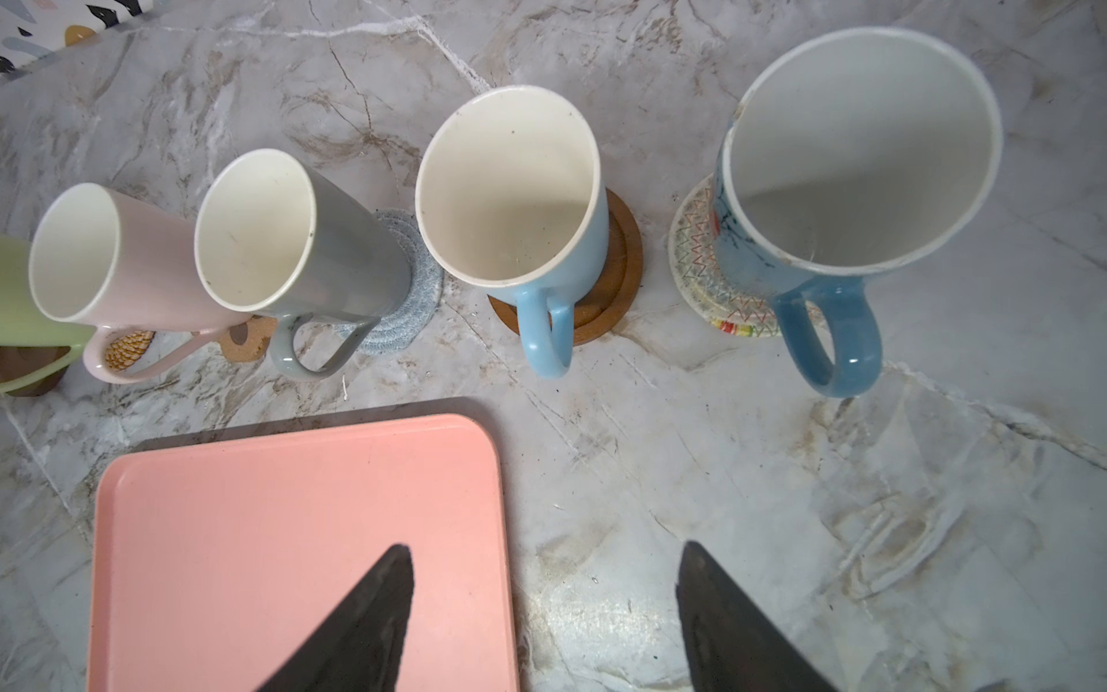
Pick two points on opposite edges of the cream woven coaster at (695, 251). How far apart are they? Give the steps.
Actual span ≈ 8.5 cm
Edge pixels: (681, 204), (742, 335)
Span in the image = √((742 − 681)² + (335 − 204)²) = 145 px
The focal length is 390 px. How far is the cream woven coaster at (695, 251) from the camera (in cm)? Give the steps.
Depth = focal length × actual span / span in the image = 390 × 8.5 / 145 = 22.9 cm
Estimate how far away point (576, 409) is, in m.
0.256
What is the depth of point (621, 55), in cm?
27.6
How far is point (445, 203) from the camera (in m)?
0.185
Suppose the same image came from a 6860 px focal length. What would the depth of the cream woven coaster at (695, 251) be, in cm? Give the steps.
Depth = focal length × actual span / span in the image = 6860 × 8.5 / 145 = 402.1 cm
